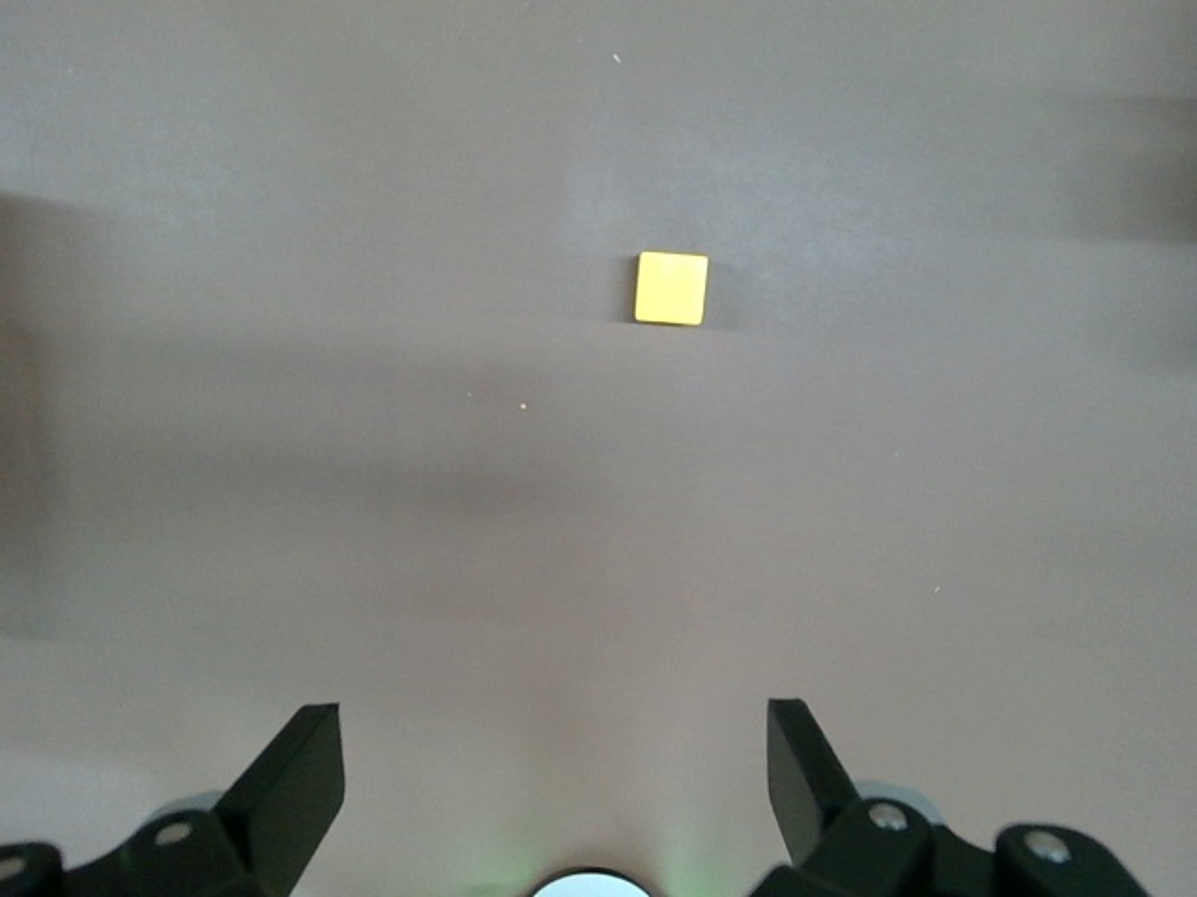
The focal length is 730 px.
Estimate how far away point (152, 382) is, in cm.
60.2
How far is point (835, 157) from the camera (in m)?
0.55
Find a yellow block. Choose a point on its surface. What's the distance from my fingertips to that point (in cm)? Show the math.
Where the fingertips would meet: pixel (555, 714), depth ~ 16.4 cm
Yellow block: pixel (670, 281), depth ~ 53.6 cm
Ahead = object depth - fingertip depth = 53.6 - 16.4 = 37.2 cm
Right of the fingertips ~ 6.1 cm
Down from the fingertips ~ -18.6 cm
Distance = sqrt(ahead**2 + right**2 + down**2) = sqrt(37.2**2 + 6.1**2 + (-18.6)**2) = 42.0 cm
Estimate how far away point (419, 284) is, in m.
0.58
